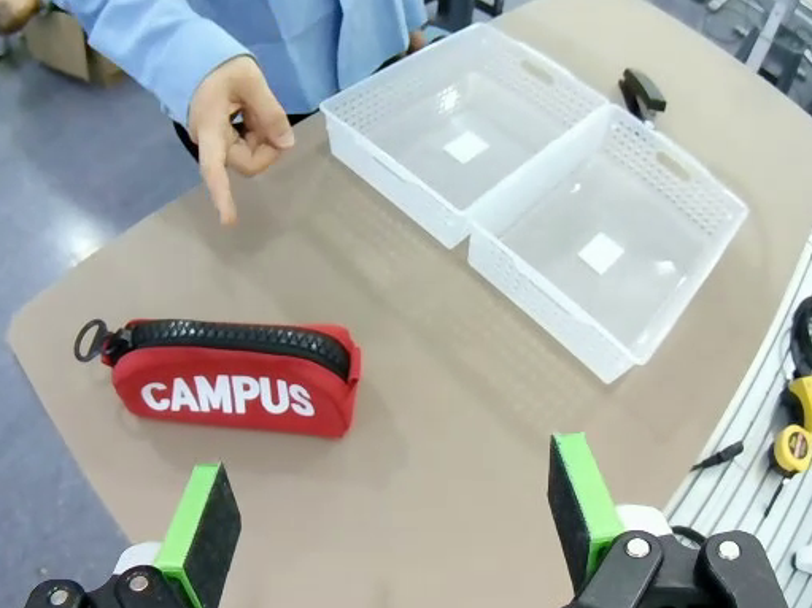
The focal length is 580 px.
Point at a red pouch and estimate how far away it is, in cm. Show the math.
Pixel: (180, 370)
Endpoints: (113, 372), (356, 382)
Span in pixels = √((356 - 113)² + (382 - 372)²) = 243 px
Physical span ≈ 19.9 cm
Distance = focal length · physical span / span in pixels = 580 · 19.9 / 243 = 47.5 cm
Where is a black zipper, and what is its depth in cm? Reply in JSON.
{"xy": [310, 346], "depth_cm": 43.5}
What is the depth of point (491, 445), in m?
0.498
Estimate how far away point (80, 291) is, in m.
0.576
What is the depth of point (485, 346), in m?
0.548
